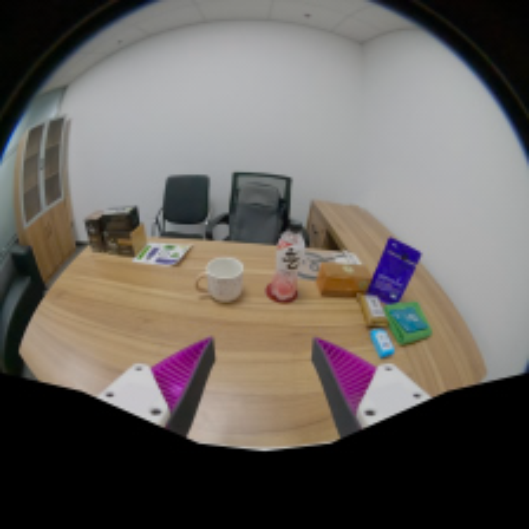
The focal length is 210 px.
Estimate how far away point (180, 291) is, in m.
0.533
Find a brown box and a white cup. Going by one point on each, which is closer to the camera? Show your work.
Brown box: pixel (341, 279), depth ≈ 54.4 cm
White cup: pixel (220, 284), depth ≈ 46.9 cm
Comparison: 46.9 < 54.4
Closer: white cup
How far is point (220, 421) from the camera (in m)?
0.271
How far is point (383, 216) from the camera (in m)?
1.235
